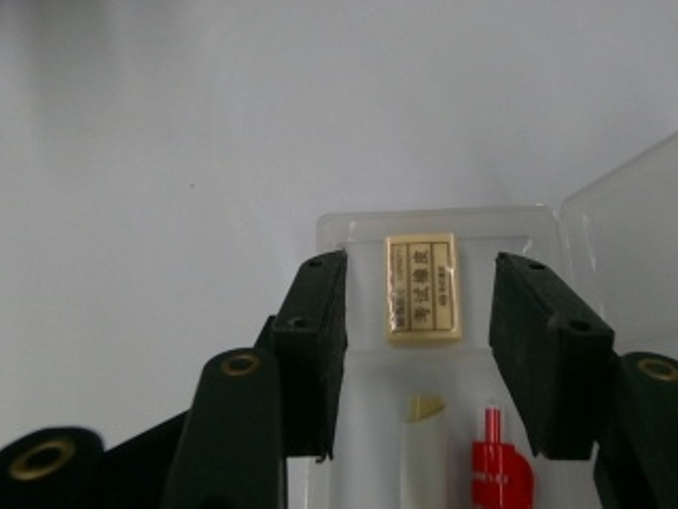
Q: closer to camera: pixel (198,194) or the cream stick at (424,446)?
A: The cream stick at (424,446)
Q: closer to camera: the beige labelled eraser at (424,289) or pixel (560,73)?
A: The beige labelled eraser at (424,289)
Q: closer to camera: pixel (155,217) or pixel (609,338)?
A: Pixel (609,338)
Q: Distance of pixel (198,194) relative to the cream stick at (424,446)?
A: 119 millimeters
